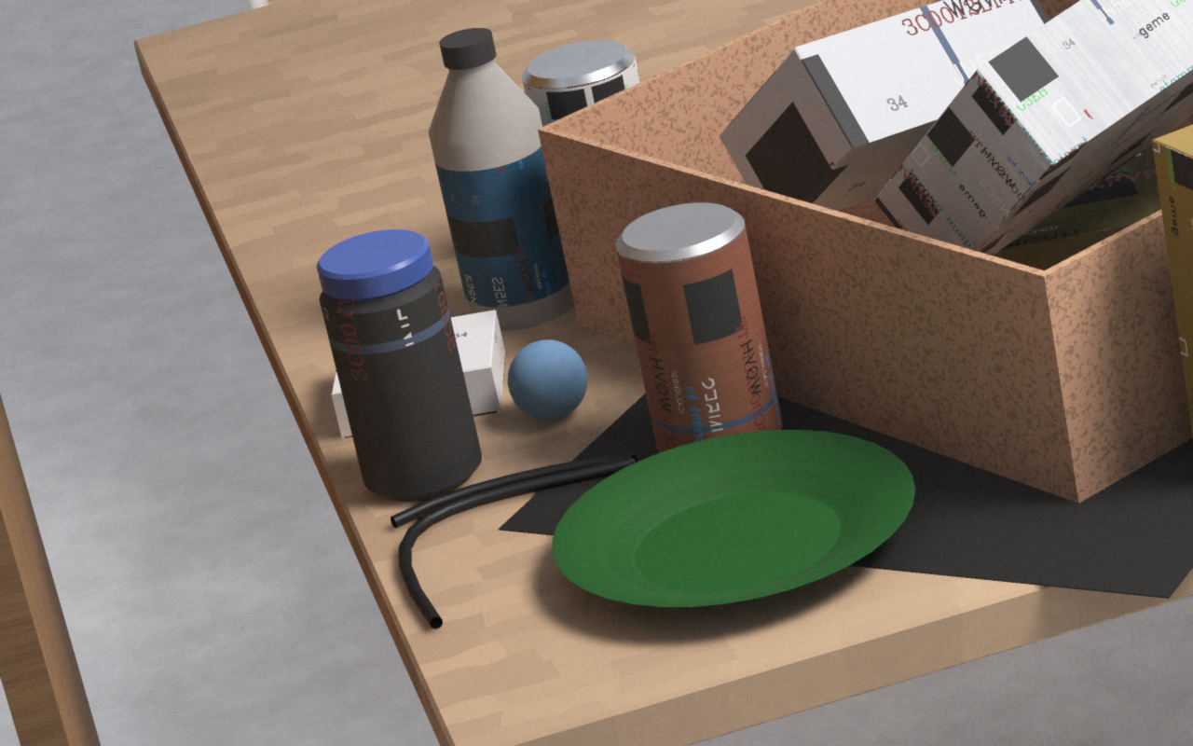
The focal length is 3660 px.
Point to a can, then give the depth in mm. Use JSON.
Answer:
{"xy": [697, 324], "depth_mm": 1826}

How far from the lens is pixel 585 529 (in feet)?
5.890

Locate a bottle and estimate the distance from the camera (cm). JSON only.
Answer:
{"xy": [497, 188], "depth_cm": 203.7}

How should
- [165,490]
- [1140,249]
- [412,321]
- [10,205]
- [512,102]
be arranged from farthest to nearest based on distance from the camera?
[10,205], [165,490], [512,102], [412,321], [1140,249]

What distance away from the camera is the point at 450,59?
202.7cm

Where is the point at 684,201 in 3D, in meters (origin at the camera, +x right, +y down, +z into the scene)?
(0.046, -0.090, 1.923)

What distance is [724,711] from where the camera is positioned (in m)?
1.672

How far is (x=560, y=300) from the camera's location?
2.077 meters

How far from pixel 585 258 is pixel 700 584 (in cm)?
33.1

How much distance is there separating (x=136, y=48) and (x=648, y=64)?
17.61 inches

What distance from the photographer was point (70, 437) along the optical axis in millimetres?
4322

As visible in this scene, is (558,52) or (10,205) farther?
(10,205)

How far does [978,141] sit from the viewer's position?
5.784 feet

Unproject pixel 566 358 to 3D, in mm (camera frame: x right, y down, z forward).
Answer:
(-16, -8, 1935)

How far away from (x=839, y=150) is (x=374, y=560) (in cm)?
33.7

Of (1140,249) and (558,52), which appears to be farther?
(558,52)

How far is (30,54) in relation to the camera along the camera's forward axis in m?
5.696

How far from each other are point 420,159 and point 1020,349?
2.288 feet

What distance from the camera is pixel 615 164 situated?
1.962m
